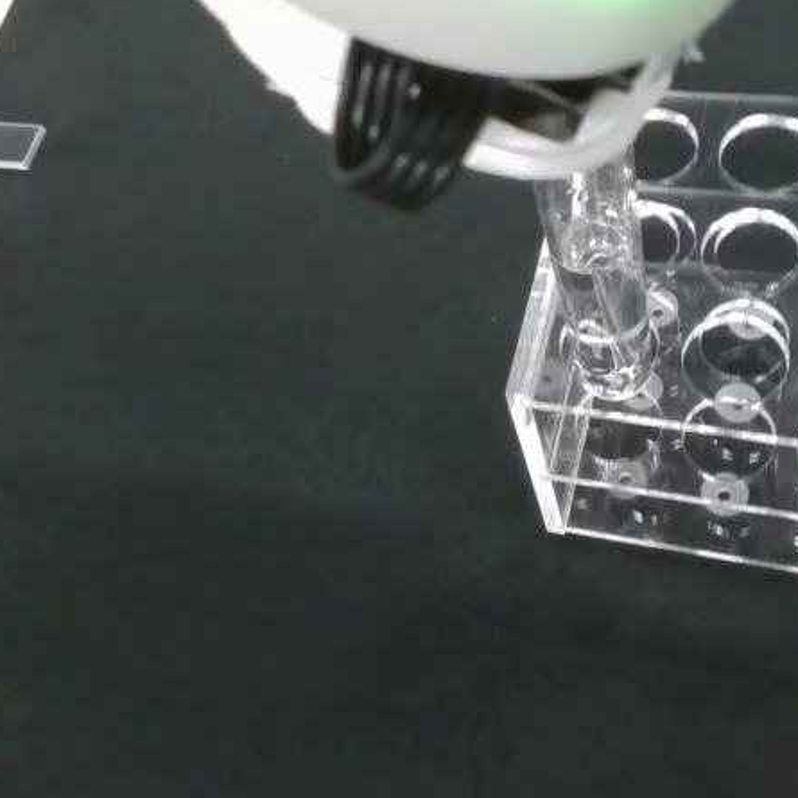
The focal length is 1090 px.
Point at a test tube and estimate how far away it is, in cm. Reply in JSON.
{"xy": [603, 287], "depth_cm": 21.0}
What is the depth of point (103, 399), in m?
0.324
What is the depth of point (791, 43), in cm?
33.5
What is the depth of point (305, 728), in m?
0.265
